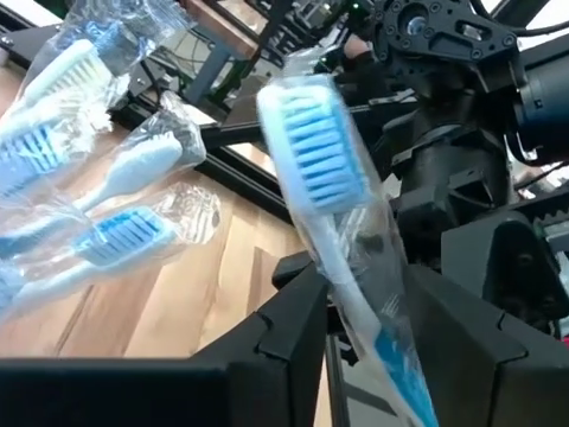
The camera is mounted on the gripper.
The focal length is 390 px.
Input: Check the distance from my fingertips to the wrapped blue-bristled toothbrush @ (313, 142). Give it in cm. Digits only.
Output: 4.4
